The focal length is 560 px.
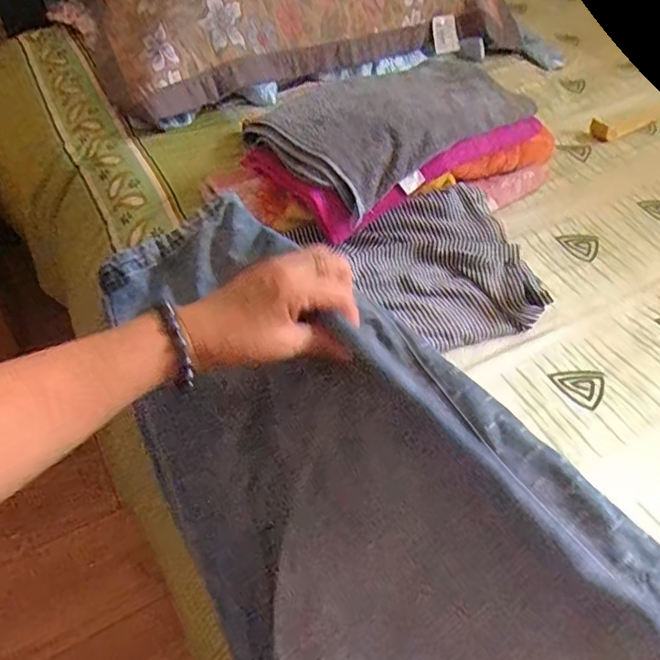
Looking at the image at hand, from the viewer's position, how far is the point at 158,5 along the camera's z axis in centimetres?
72.2

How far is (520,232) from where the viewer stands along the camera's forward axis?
65.0 cm

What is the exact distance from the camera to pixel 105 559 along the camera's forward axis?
86.5 cm

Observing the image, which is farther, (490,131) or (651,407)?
(490,131)

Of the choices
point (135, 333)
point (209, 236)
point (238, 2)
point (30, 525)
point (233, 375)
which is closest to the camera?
point (135, 333)

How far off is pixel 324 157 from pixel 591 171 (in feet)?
1.315

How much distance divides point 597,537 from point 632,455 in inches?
3.84

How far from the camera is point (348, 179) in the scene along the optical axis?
56.1cm

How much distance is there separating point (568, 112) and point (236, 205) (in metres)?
0.567

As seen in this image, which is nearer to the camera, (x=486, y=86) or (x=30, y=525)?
(x=486, y=86)

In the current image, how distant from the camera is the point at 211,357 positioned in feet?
1.220

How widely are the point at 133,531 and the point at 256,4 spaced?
0.794 meters

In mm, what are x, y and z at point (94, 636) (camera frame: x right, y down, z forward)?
(-336, 438, 800)

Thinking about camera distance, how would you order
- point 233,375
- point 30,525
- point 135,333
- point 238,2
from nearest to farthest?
point 135,333, point 233,375, point 238,2, point 30,525

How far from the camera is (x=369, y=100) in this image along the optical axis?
23.78 inches

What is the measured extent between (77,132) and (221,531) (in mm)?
556

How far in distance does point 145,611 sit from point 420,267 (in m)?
0.651

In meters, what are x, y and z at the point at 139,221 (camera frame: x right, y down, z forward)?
(-0.218, -0.124, 0.639)

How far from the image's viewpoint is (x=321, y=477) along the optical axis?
0.394 meters

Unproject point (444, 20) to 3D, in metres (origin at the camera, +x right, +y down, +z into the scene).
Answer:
(0.186, -0.502, 0.908)

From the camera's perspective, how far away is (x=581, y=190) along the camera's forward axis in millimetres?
711

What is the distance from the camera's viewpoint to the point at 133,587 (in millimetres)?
842
